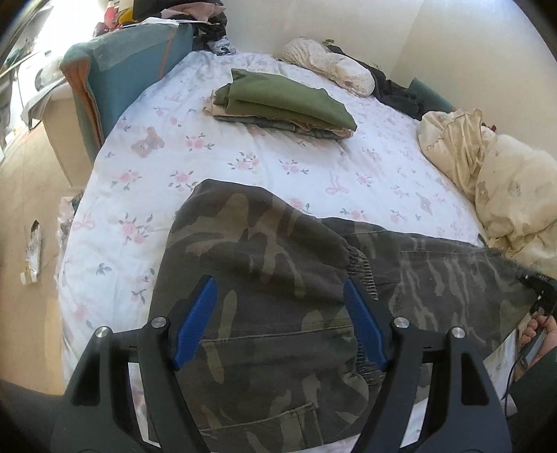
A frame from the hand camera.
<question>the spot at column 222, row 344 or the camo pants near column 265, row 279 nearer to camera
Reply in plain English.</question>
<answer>Comparing the spot at column 222, row 344 with the camo pants near column 265, row 279, the nearer to the camera is the spot at column 222, row 344.</answer>
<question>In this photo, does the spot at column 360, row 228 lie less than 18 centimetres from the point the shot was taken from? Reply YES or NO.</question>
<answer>NO</answer>
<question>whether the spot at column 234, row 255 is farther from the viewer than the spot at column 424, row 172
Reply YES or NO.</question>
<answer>NO</answer>
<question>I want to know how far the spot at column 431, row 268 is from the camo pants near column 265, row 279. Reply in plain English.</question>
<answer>Straight-line distance, the spot at column 431, row 268 to the camo pants near column 265, row 279: 29.8 centimetres.</answer>
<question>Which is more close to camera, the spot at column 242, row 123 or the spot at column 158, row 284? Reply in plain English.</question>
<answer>Of the spot at column 242, row 123 and the spot at column 158, row 284, the one in front from the camera's view is the spot at column 158, row 284.</answer>
